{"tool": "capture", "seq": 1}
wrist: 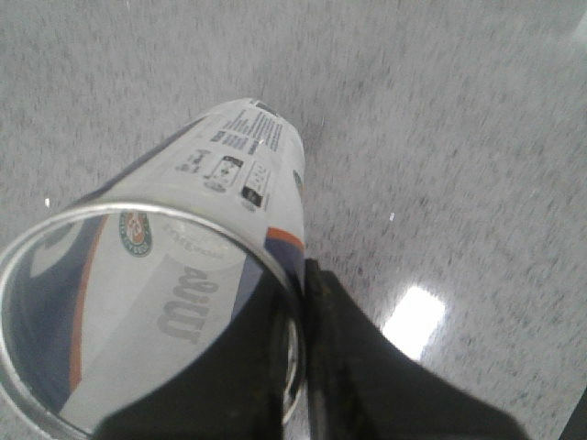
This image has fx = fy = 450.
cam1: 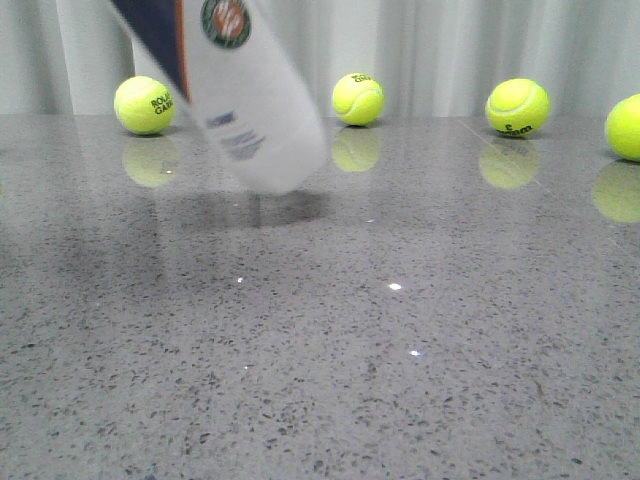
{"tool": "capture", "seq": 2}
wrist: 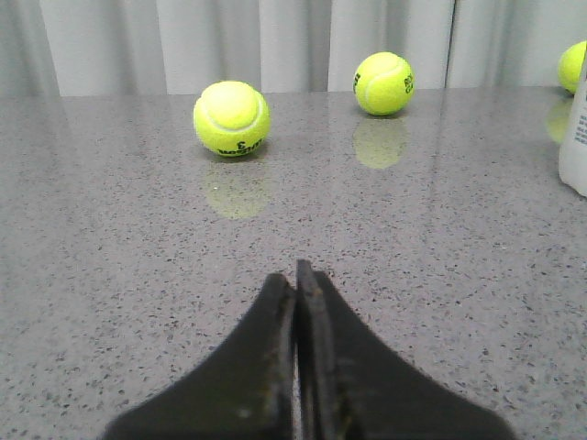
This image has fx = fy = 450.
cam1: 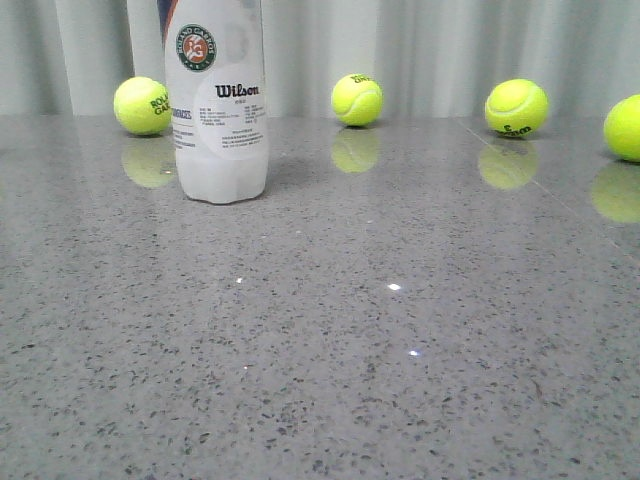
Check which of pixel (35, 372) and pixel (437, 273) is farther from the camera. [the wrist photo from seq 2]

pixel (437, 273)

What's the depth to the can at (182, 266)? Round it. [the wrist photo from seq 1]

18 cm

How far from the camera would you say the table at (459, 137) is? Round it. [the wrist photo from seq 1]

33 cm

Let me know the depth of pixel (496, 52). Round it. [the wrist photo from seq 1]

35 cm

